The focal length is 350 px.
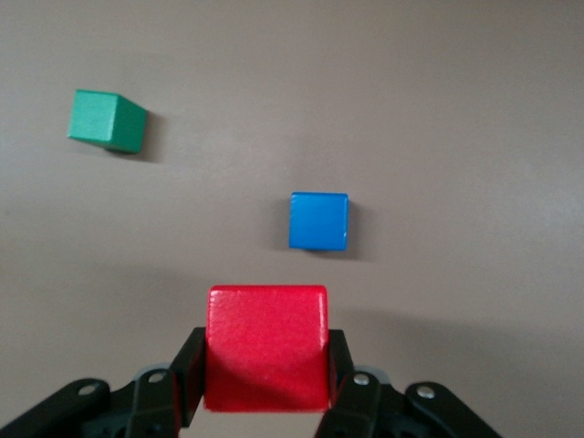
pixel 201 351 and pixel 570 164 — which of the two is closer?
pixel 201 351

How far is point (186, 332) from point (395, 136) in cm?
29.6

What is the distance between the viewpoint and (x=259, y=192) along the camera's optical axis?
14.41 inches

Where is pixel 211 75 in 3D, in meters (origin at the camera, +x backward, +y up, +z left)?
(-0.377, 0.156, 0.089)

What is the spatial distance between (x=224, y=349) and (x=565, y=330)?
0.330m

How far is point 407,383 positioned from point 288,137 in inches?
10.62

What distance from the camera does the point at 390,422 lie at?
0.103m

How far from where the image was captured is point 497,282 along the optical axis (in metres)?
0.328

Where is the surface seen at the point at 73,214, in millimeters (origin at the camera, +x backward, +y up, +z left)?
(-401, 6, 253)

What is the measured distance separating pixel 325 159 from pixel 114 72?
0.260 metres

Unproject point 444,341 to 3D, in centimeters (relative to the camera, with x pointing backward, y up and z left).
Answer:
(-33.4, -11.6, -14.3)

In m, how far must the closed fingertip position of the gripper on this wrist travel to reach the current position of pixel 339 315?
0.198

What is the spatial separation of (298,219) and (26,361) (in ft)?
1.214

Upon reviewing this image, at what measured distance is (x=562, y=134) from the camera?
321 millimetres

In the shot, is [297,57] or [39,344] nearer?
[297,57]

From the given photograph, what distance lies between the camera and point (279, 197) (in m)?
0.362

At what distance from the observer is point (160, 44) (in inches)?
15.25

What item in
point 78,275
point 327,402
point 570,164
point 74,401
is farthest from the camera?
point 78,275

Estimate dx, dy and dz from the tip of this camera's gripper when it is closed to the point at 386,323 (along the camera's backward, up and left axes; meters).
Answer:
(-0.179, -0.041, -0.101)

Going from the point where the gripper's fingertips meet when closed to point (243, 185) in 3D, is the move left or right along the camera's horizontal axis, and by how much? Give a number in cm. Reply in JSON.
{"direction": "left", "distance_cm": 4.2}

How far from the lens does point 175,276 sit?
0.379 meters

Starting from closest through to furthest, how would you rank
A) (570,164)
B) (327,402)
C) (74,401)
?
(74,401) < (327,402) < (570,164)

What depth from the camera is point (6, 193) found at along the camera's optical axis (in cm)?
41.6

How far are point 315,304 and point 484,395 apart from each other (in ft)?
0.927

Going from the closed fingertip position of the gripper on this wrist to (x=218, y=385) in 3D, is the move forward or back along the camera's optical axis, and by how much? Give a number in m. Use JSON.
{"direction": "back", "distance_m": 0.025}

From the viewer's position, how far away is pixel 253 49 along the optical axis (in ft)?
1.214
